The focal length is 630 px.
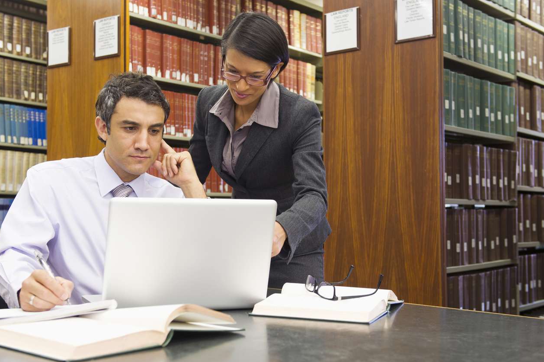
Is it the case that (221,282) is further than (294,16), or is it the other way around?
(294,16)

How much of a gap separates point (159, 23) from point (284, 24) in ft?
3.95

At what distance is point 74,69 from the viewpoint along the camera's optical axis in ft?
11.6

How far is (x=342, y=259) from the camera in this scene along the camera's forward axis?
3.06 m

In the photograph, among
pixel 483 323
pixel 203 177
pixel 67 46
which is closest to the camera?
pixel 483 323

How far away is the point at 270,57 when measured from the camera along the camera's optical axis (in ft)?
5.72

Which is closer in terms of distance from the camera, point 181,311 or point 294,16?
point 181,311

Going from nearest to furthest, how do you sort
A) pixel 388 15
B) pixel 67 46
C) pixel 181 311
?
pixel 181 311 → pixel 388 15 → pixel 67 46

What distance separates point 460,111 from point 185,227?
2520mm

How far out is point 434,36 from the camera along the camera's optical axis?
9.17ft

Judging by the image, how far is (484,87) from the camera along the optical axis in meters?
3.53

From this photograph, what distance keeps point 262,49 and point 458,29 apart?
1895 mm

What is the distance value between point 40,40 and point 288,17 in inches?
73.5

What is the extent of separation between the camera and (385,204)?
2.93 meters

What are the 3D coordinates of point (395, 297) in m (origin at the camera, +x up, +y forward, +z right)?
(-0.25, 1.33, 0.26)

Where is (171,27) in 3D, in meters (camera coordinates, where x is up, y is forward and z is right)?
(0.89, 3.64, -0.59)

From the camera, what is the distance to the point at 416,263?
2.83 metres

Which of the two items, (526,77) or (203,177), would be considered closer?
(203,177)

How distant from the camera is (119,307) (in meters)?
1.15

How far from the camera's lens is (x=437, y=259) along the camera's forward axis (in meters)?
2.77

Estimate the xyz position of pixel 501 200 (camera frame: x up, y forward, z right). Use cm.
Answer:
(-12, 376, 137)

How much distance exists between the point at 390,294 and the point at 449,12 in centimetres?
226

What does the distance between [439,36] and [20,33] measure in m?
3.15
